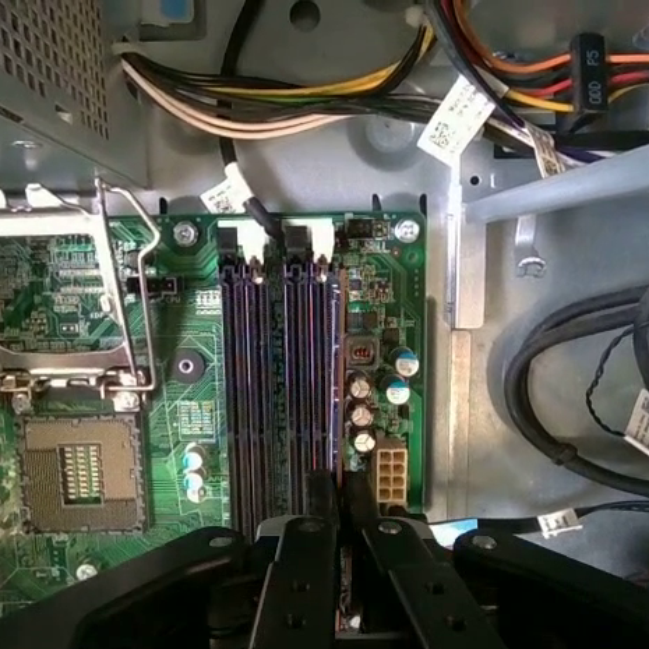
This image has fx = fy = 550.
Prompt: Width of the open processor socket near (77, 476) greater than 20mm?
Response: yes

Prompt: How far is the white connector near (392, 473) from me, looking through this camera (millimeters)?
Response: approx. 181mm

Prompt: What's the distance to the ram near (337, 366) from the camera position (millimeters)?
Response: approx. 177mm

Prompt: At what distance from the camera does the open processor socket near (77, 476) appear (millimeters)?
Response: approx. 189mm

